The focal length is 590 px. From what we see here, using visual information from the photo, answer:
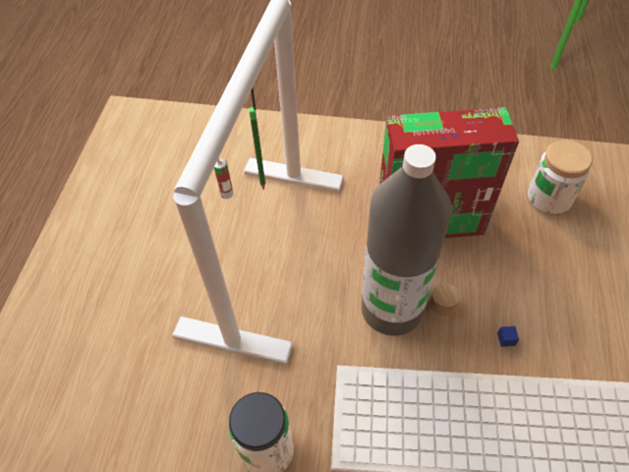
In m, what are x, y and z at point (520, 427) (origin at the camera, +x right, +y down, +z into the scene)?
(0.250, 0.232, 0.709)

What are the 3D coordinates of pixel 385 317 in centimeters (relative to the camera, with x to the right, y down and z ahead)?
(9.2, 10.5, 76.1)

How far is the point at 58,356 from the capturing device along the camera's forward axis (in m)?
0.795

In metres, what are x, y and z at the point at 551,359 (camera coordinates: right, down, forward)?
(0.315, 0.164, 0.776)

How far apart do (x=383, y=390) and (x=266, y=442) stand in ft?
0.637

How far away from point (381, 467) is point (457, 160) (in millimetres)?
385

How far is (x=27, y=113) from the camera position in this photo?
7.903 ft

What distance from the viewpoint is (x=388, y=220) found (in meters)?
0.611

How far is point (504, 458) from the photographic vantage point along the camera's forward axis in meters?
0.689

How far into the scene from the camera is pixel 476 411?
0.722 meters

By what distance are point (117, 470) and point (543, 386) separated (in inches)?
20.97

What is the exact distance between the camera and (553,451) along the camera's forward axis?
692mm

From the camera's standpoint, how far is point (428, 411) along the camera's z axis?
723mm

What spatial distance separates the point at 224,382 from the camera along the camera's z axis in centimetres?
76.9

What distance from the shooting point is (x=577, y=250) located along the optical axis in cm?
87.3

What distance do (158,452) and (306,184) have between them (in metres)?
0.449

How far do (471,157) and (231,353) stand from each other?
405 millimetres
